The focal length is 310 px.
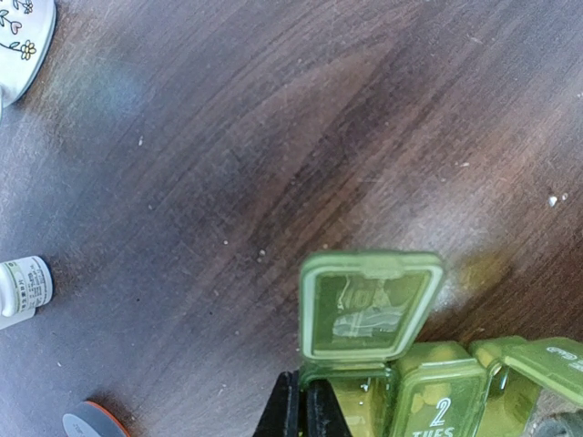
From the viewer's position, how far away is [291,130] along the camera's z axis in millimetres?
103

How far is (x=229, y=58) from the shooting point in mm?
105

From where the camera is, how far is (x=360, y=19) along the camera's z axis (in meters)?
0.09

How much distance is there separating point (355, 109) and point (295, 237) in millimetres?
49

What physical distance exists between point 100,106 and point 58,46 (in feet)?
0.23

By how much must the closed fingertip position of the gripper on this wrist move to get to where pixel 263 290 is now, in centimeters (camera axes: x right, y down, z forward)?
(-1.4, -3.0, 1.9)

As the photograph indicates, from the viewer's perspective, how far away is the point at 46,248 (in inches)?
5.35

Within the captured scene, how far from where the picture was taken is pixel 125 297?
0.413 feet

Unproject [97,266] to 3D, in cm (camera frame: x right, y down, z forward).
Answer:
(-10.0, 1.9, 12.8)

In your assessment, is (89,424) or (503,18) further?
(89,424)

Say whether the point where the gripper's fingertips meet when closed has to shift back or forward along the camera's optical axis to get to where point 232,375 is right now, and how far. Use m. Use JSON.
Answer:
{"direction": "forward", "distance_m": 0.026}

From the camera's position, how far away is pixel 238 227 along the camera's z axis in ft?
0.36

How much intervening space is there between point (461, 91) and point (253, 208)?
0.282ft

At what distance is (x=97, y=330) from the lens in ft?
0.44

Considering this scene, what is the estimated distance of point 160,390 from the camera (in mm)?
129

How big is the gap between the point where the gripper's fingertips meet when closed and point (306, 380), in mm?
16

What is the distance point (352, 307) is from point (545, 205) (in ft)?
0.28

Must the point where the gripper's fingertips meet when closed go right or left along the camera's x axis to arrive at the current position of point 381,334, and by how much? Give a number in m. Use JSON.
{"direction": "right", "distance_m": 0.019}

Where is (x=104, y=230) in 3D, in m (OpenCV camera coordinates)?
(-0.092, 0.001, 0.124)

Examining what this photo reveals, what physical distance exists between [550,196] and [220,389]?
0.16m

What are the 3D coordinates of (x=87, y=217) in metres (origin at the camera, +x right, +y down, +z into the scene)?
(-0.104, -0.005, 0.126)

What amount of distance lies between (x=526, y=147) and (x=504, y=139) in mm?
10

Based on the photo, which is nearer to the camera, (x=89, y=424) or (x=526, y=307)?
(x=526, y=307)

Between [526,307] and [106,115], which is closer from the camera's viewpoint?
[526,307]

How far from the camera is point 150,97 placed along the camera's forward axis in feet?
0.37
